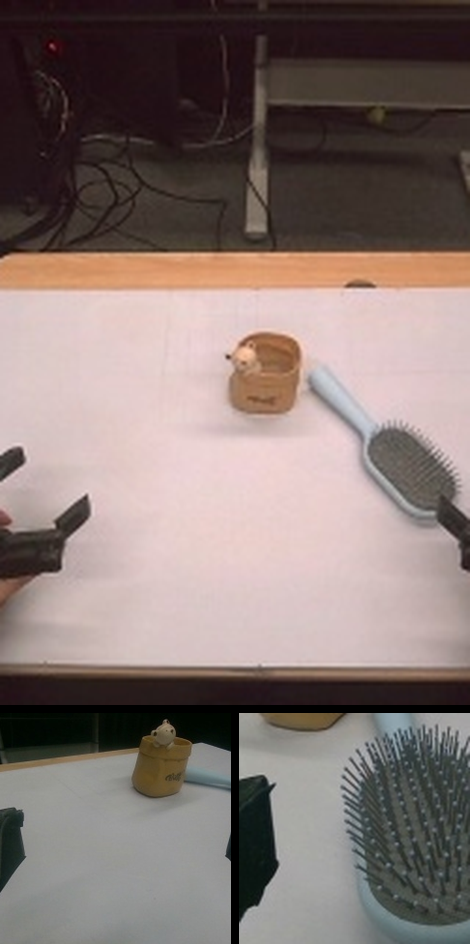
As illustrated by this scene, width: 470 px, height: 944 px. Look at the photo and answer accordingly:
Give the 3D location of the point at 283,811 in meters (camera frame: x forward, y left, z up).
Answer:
(0.251, 0.042, 0.011)

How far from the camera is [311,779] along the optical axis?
0.881ft

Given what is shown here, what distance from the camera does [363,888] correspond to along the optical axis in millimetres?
171

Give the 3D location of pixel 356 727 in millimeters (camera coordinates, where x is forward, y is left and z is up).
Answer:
(307, -2, 77)

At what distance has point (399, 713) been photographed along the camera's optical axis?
0.259m

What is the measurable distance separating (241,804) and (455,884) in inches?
3.58

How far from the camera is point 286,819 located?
0.800 ft

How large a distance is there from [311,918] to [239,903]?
0.105 m

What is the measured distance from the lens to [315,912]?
0.190m

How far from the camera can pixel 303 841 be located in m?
0.227

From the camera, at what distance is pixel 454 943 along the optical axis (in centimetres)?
14.6

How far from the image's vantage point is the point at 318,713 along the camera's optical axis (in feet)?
0.993

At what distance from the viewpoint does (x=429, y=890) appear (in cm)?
15.1

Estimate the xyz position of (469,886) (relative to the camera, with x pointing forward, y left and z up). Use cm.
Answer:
(15.0, -4.2, -2.1)
